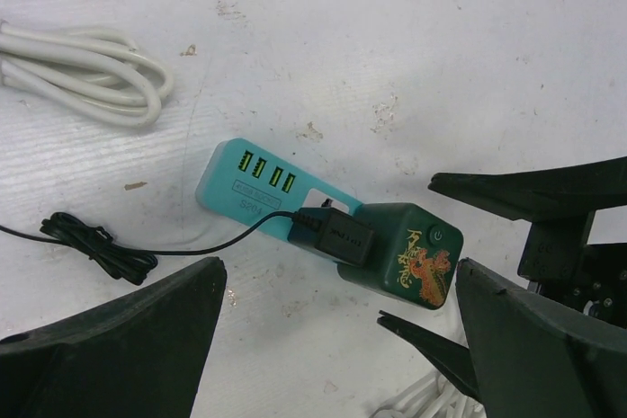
After a left-right flip of the picture, where would the dark green block located at (408, 270) sit relative to the teal power strip located at (252, 184): left or right?
Answer: Left
Viewing this photo upside down, on which side of the dark green block located at (408, 270) does the teal power strip located at (252, 184) appear: left or right?
Answer: Right
